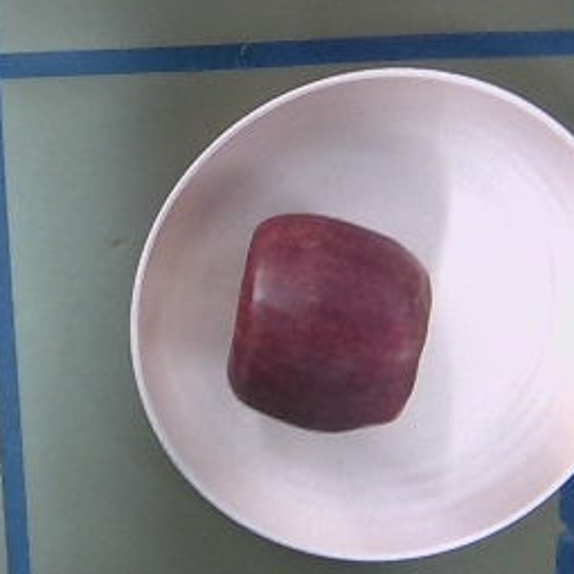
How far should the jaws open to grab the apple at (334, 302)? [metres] 0.065
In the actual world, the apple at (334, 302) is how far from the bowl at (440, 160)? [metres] 0.091
